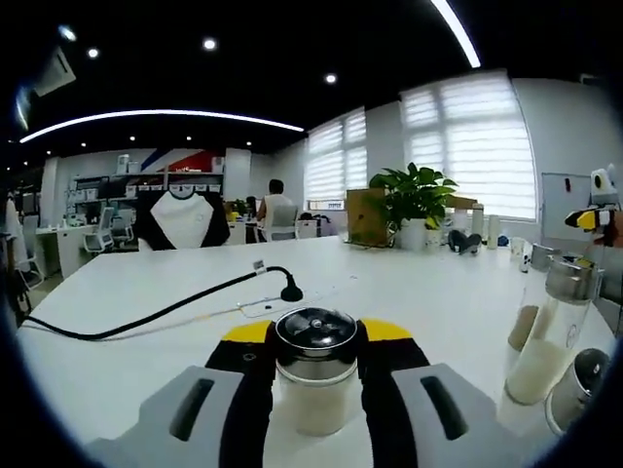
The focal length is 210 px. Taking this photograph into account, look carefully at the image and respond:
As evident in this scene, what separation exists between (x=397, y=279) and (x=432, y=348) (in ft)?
0.853

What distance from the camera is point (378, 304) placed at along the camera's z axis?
12.06 inches

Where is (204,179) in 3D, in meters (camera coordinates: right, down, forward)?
(-2.612, -1.192, 4.099)

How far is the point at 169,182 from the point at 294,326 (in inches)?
193.66

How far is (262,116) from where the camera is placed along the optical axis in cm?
357.1

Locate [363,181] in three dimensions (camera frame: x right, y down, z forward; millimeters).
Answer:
(700, -770, 3054)

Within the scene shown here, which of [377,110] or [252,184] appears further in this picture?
[252,184]

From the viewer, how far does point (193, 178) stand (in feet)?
12.888

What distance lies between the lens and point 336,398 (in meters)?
0.125

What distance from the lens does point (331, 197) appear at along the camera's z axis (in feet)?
11.951

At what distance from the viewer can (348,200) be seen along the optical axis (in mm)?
940

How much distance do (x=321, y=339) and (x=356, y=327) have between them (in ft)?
0.069

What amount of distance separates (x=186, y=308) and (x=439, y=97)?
2.995m

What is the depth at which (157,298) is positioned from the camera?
25.6 centimetres

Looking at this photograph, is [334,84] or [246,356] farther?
[334,84]

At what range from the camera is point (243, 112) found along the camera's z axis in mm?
3339

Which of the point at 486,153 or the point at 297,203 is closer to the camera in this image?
the point at 486,153
